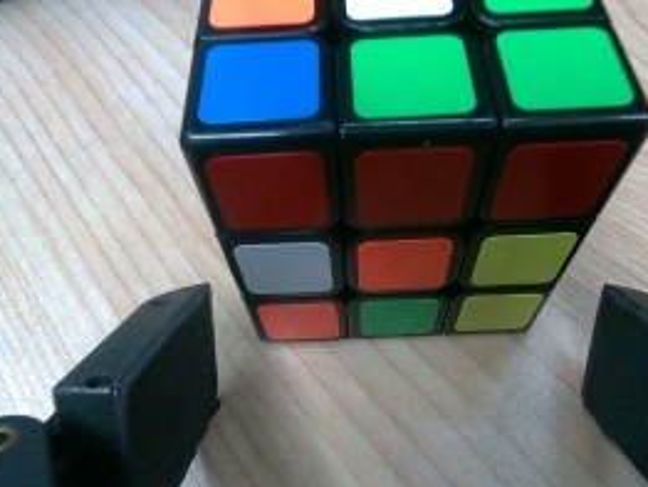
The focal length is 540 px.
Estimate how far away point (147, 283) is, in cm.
11.8
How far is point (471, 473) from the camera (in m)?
0.096
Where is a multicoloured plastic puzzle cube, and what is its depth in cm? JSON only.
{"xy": [416, 129], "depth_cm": 5.7}
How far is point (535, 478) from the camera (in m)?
0.095
